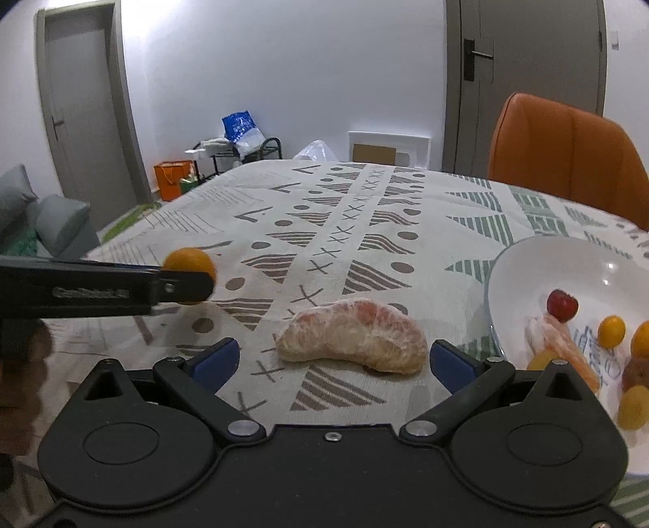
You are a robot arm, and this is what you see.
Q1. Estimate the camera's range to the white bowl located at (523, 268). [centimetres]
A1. It's 18.8 centimetres away.

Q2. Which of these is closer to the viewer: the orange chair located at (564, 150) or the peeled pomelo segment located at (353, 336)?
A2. The peeled pomelo segment is the nearer one.

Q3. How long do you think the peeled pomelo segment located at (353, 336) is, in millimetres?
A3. About 84 millimetres.

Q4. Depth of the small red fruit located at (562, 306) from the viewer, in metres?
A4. About 0.162 metres.

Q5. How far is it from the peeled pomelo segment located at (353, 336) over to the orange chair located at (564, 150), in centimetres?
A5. I get 68.3 centimetres.

